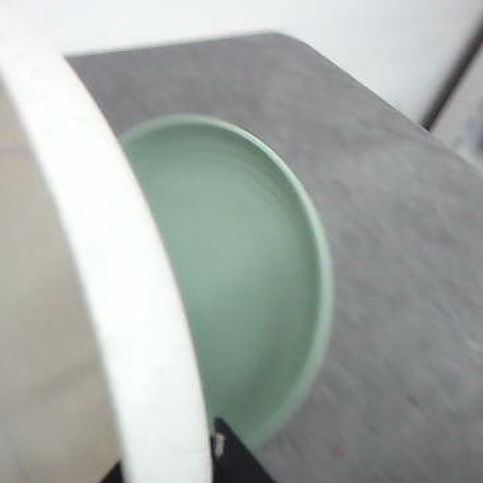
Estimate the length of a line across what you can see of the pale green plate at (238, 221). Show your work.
Real span ≈ 16.9 cm
Edge pixels: (200, 115), (294, 409)
Span in pixels = √((294 − 200)² + (409 − 115)²) = 309 px
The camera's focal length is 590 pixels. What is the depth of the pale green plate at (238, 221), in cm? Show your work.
Distance = focal length × real span ÷ span in pixels = 590 × 16.9 ÷ 309 = 32.3 cm
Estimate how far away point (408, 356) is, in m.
0.502
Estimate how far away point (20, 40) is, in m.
0.090
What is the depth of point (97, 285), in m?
0.074
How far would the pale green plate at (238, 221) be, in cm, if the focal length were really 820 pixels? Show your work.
Distance = focal length × real span ÷ span in pixels = 820 × 16.9 ÷ 309 = 44.8 cm
